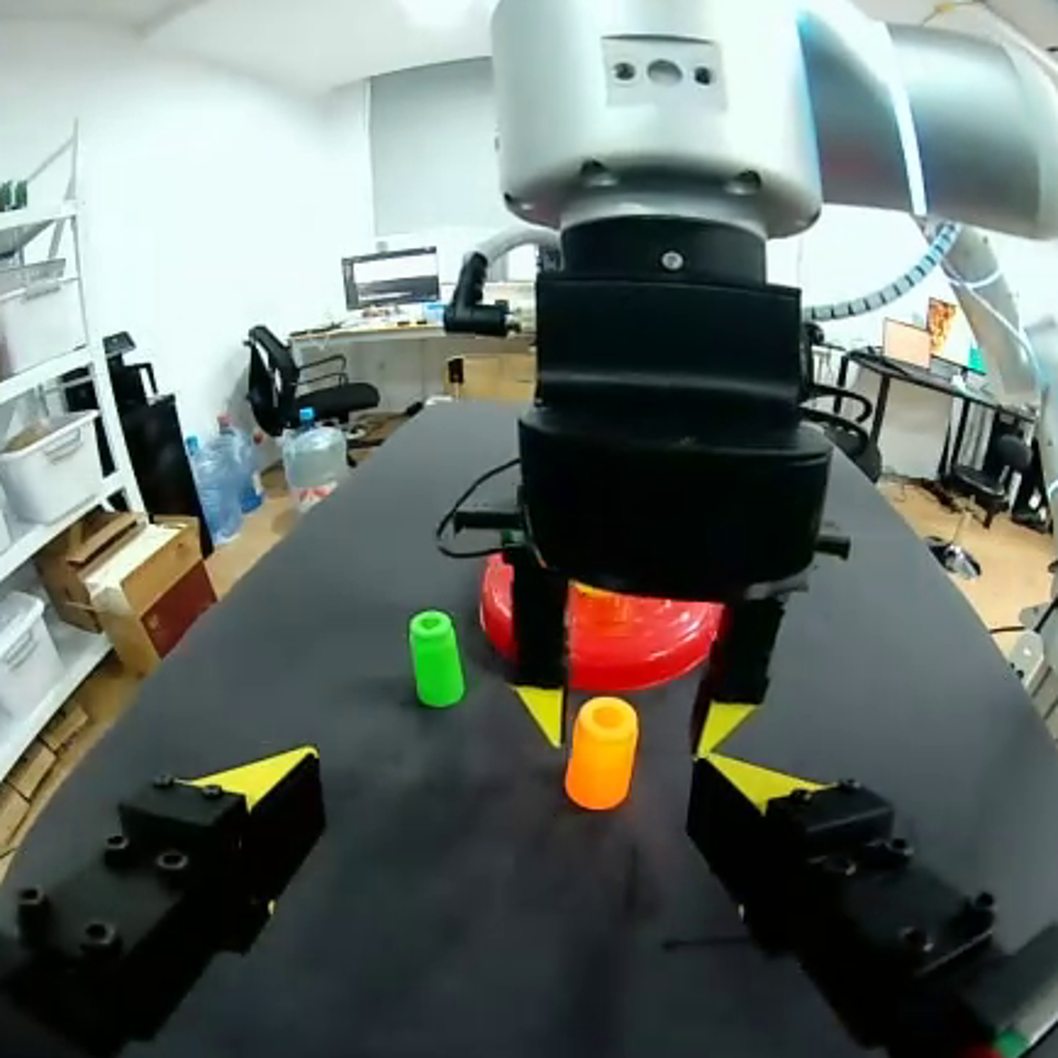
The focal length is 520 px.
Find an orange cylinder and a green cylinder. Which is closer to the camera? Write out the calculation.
Orange cylinder: pixel (603, 747), depth ≈ 21.2 cm
Green cylinder: pixel (435, 654), depth ≈ 27.5 cm
Compare the depths: 21.2 < 27.5
Closer: orange cylinder
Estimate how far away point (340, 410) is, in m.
2.235
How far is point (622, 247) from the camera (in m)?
0.103
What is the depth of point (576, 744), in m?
0.223
